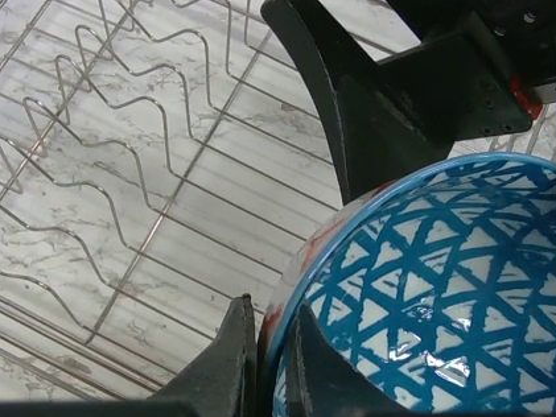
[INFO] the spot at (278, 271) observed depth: 378mm
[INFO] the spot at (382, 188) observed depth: 122mm
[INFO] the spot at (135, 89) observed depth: 424mm
